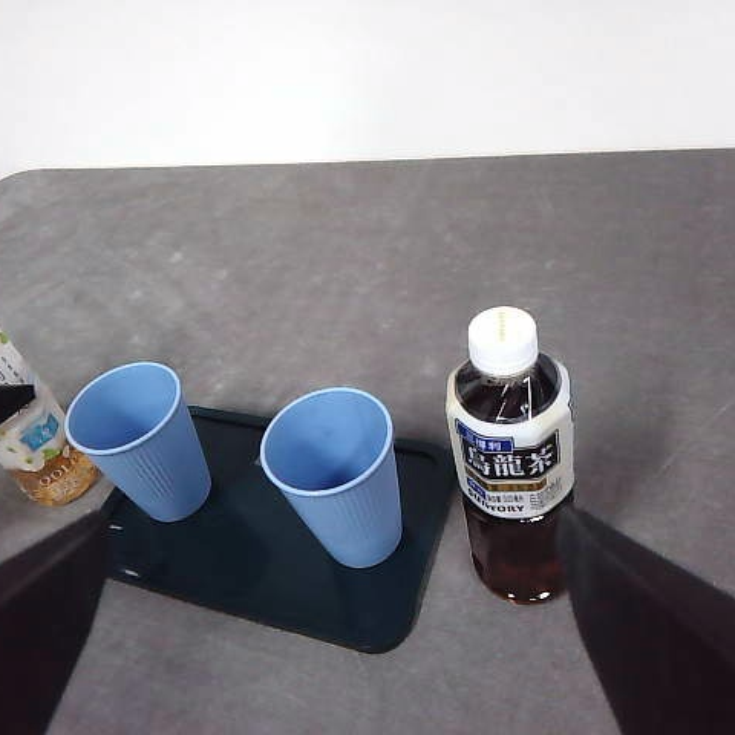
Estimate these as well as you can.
Q: Would taping a card over the left half of the image leave the bottle located at column 510, row 414 mostly uncovered?
A: yes
Q: Which way should the tray located at column 241, row 558 slide to get closer to the centre of the photo, right or left?
A: right
Q: If the image centre were the origin and the x-axis pointed right, would the tray located at column 241, row 558's x value be negative or positive?
A: negative
Q: If both were equally far from the lens, would the white cap located at column 503, row 345 block more of the view behind it than the bottle located at column 510, row 414?
A: no
Q: Which half of the frame is the better place to drop a tool that must not touch the white cap located at column 503, row 345, right or left?
A: left
